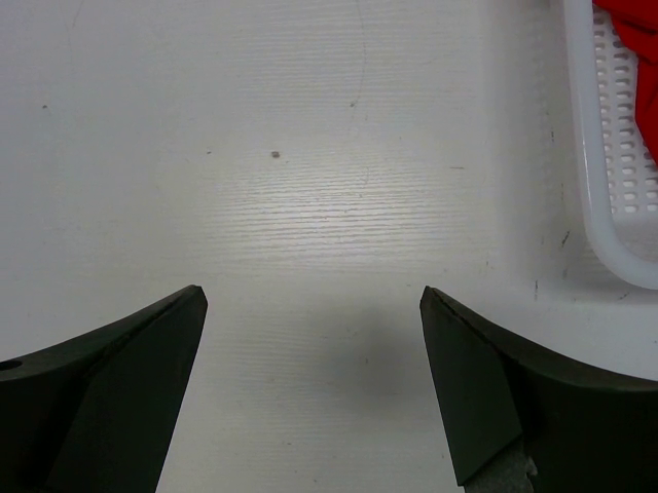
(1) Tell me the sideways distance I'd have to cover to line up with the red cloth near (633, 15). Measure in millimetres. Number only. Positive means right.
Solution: 218
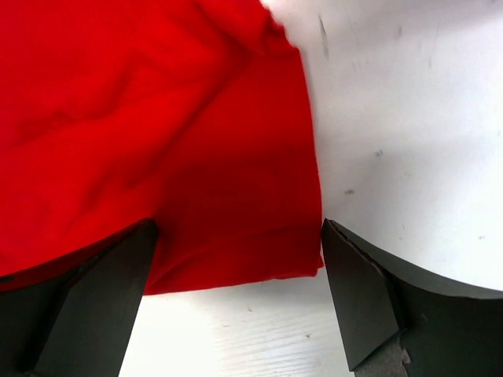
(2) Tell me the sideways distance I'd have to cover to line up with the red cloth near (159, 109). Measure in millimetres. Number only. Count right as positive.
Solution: -32
